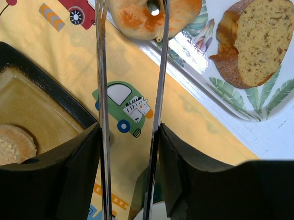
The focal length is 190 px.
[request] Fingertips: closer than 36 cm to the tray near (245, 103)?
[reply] Yes
